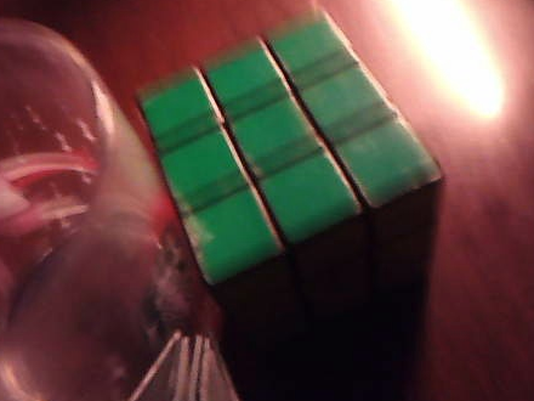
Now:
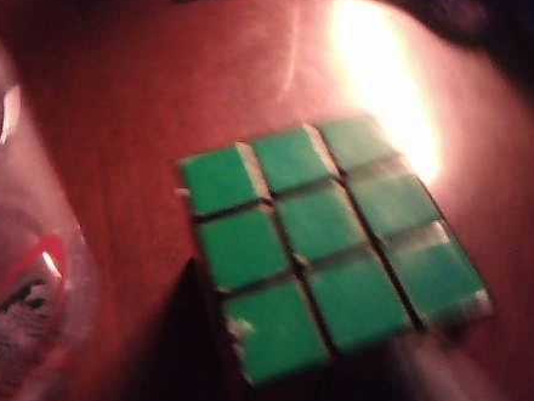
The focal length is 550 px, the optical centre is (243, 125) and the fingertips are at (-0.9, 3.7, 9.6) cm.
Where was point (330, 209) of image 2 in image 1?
[280, 115]
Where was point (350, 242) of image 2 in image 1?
[299, 141]
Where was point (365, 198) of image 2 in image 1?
[313, 96]
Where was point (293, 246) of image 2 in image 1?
[247, 157]
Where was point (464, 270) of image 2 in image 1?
[408, 143]
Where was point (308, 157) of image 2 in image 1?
[259, 69]
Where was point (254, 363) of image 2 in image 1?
[210, 266]
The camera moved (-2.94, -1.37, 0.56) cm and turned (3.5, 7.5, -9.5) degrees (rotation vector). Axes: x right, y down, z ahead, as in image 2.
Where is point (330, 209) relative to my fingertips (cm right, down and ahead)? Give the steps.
Same point in image 1: (280, 115)
Lens distortion: small
Without the rotation = (280, 115) rotated by (-3.5, -7.5, 9.5) degrees = (207, 149)
Parallax in x = 207 - 330 = -123 px
Pixels from centre = 207 - 243 = -36 px
Depth = (focal length × move right - pixels from centre × move ahead) / parallax = (550 × (-2.94) - (-36) × 0.56) / (-123) = (-1617 - (-20.16)) / (-123) = -1596.84 / (-123) = 13.0 cm
Right of the camera = (x - centre x) × depth / focal length = (330 - 243) × 13.0 / 550 = 2.1 cm
Down from the camera = (y - centre y) × depth / focal length = (209 - 125) × 13.0 / 550 = 2.0 cm
Offset = (right, down, depth) - fingertips = (2.1, 2.0, 13.0) - (-0.9, 3.7, 9.6) = (3.0, -1.7, 3.4) cm
If I closed now, would that point be between the fingertips? no
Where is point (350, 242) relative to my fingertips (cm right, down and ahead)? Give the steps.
Same point in image 1: (299, 141)
Lens distortion: small
Without the rotation = (299, 141) rotated by (-3.5, -7.5, 9.5) degrees = (221, 178)
Parallax in x = 221 - 350 = -129 px
Pixels from centre = 221 - 243 = -22 px
Depth = (focal length × move right - pixels from centre × move ahead) / parallax = (550 × (-2.94) - (-22) × 0.56) / (-129) = (-1617 - (-12.32)) / (-129) = -1604.68 / (-129) = 12.4 cm
Right of the camera = (x - centre x) × depth / focal length = (350 - 243) × 12.4 / 550 = 2.4 cm
Down from the camera = (y - centre y) × depth / focal length = (242 - 125) × 12.4 / 550 = 2.6 cm
Offset = (right, down, depth) - fingertips = (2.4, 2.6, 12.4) - (-0.9, 3.7, 9.6) = (3.3, -1.1, 2.8) cm
If I closed now, would that point be between the fingertips? no
